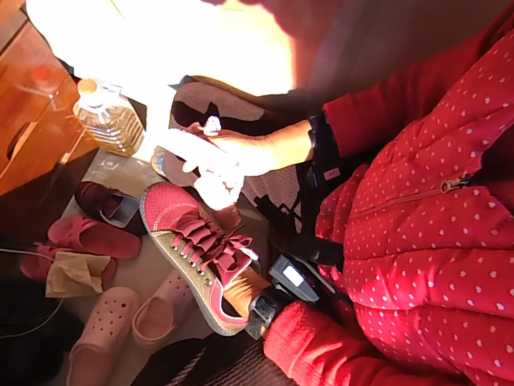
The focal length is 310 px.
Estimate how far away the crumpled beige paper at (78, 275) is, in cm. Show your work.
Edges: (45, 296), (110, 257)
True span parallel to the image plane ≈ 19.7 cm
Apparent span = sqrt((110 - 45)^2 + (296 - 257)^2) = 76 px
Distance from the camera = focal length * true span / apparent span = 310 * 19.7 / 76 = 80.4 cm
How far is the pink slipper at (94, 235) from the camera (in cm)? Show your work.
Edges: (50, 226), (139, 252)
True span parallel to the image plane ≈ 26.7 cm
Apparent span = sqrt((139 - 50)^2 + (252 - 226)^2) = 93 px
Distance from the camera = focal length * true span / apparent span = 310 * 26.7 / 93 = 89.0 cm
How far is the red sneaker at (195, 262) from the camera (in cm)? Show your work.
Edges: (150, 185), (244, 328)
True span parallel to the image plane ≈ 23.8 cm
Apparent span = sqrt((244 - 150)^2 + (328 - 185)^2) = 171 px
Distance from the camera = focal length * true span / apparent span = 310 * 23.8 / 171 = 43.1 cm
